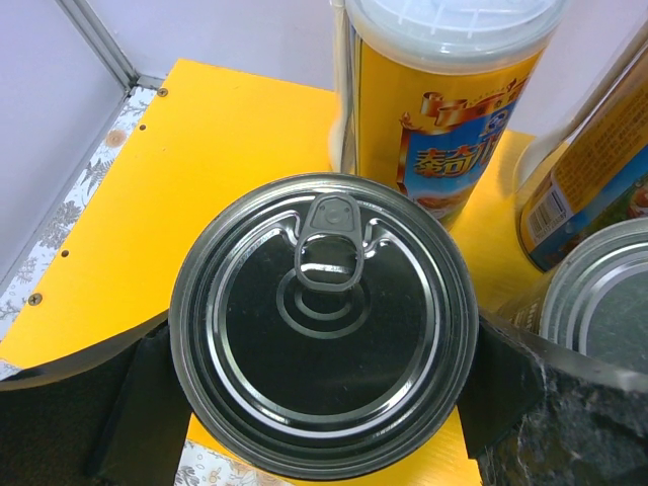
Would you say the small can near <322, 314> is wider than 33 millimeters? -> yes
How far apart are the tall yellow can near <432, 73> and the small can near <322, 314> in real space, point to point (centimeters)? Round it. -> ~7 centimeters
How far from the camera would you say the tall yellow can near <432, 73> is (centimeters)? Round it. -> ~11 centimeters
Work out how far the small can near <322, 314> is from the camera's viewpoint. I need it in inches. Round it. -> ~4 inches
